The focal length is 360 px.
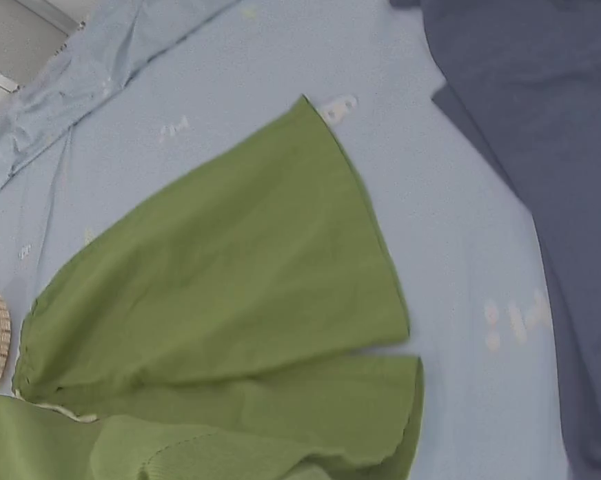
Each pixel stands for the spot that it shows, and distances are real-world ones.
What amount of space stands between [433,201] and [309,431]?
199 mm

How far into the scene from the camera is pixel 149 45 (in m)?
0.60

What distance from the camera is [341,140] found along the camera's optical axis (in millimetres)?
365

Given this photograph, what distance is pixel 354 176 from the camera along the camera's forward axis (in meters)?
0.34

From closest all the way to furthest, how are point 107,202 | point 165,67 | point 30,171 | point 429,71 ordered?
1. point 429,71
2. point 107,202
3. point 165,67
4. point 30,171

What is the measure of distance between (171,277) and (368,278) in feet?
0.65

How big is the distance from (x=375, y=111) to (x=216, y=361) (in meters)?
0.28

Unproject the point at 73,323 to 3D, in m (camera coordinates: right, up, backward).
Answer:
(-0.261, -0.088, -0.353)

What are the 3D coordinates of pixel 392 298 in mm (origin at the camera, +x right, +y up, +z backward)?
(67, -39, -269)

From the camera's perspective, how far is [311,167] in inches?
14.03

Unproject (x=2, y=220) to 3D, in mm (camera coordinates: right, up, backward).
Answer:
(-722, 102, -708)

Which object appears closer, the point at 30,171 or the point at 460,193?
the point at 460,193

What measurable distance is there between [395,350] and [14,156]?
38.40 inches

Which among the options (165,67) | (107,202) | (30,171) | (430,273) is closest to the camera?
(430,273)

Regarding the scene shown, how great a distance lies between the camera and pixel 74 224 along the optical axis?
51.5 centimetres

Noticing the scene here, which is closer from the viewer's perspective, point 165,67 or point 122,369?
point 122,369

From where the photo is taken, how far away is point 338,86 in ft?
1.30

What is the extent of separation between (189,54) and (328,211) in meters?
0.41

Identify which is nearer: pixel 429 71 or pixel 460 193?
pixel 460 193

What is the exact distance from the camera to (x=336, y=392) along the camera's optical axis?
0.25m

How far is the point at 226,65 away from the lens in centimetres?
50.2

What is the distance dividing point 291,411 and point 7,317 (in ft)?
1.75

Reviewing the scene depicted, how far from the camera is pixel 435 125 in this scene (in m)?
0.33
